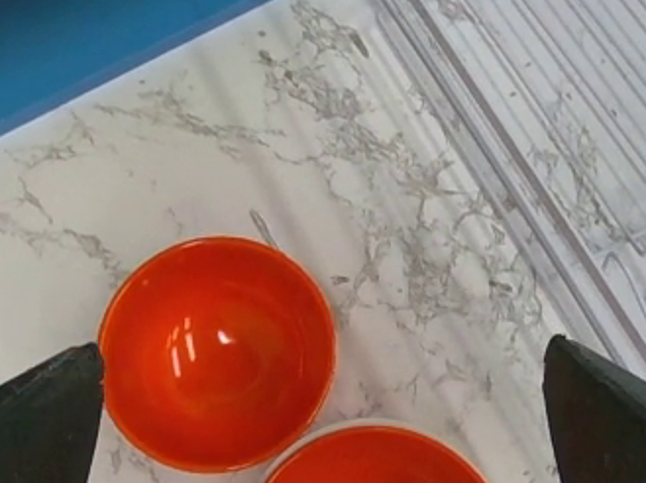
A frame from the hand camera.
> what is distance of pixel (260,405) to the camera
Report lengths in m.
Depth: 0.377m.
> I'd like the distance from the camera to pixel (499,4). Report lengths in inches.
Close to 19.1in.
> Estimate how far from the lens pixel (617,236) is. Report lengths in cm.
Roughly 42.7cm from the viewpoint.
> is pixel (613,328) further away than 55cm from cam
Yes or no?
No.
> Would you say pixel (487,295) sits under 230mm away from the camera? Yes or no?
No.
